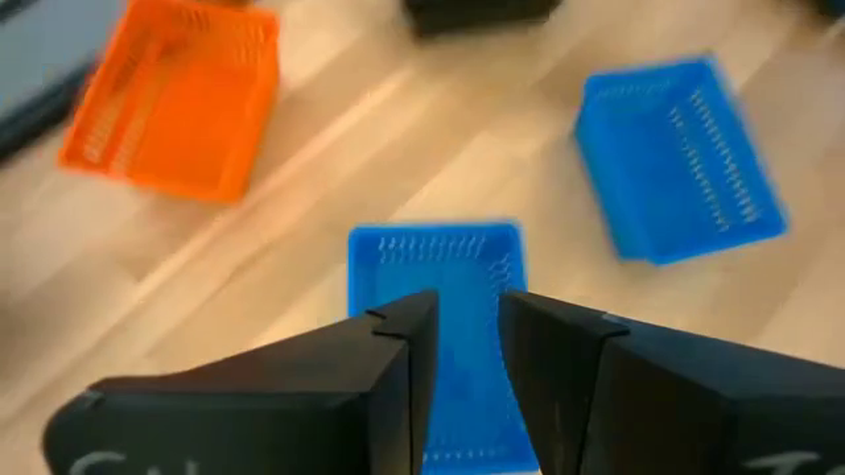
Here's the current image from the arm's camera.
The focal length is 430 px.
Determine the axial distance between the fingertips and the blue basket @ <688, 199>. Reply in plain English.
272 mm.
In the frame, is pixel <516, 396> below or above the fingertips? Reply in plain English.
Pixel <516, 396> appears below the fingertips in the frame.
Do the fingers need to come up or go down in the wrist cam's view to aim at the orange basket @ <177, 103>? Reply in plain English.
Camera frame says up.
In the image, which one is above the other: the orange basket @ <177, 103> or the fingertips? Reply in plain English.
The orange basket @ <177, 103> appears above the fingertips in the image.
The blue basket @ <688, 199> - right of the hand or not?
Yep
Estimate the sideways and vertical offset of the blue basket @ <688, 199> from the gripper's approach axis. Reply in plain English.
Move 223 mm to the right and 38 mm down.
